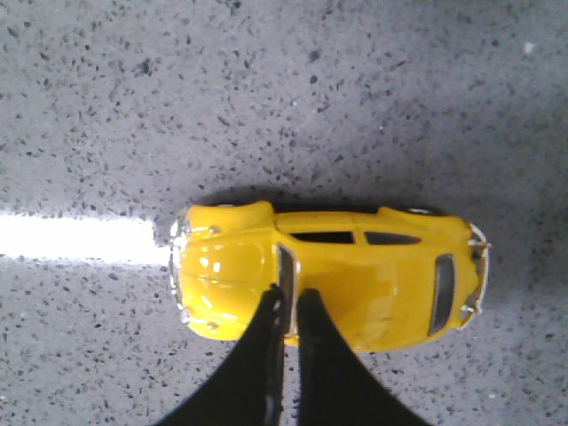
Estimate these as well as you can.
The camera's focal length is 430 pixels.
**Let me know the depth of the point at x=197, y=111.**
Roughly 15.7 cm

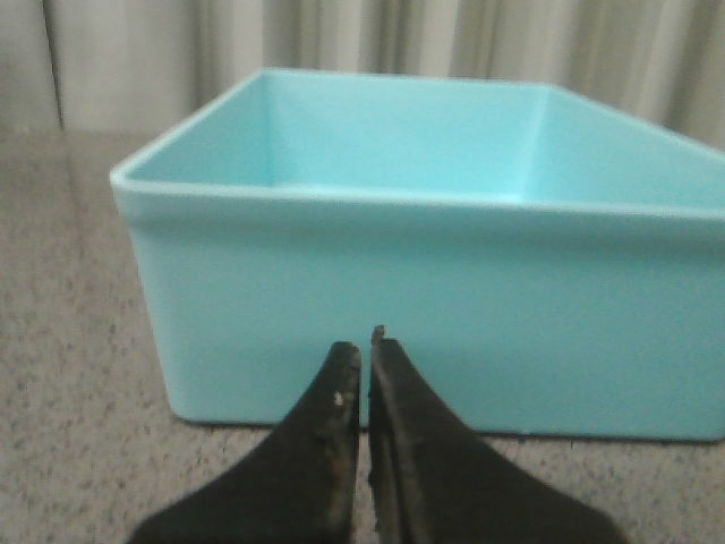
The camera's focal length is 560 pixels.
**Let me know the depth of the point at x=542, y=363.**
Roughly 19.5 cm

